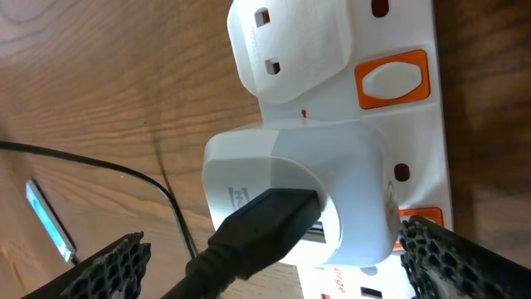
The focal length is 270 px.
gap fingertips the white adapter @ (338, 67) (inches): 3
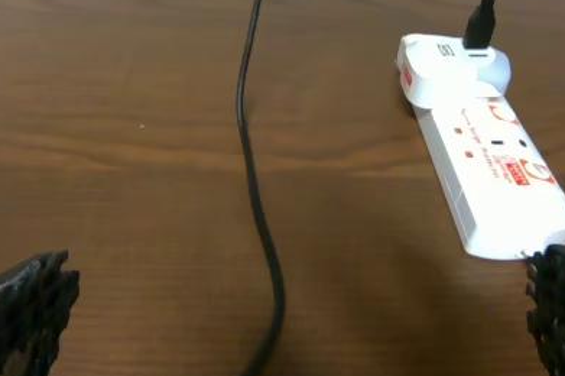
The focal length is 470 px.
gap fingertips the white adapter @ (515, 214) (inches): 8
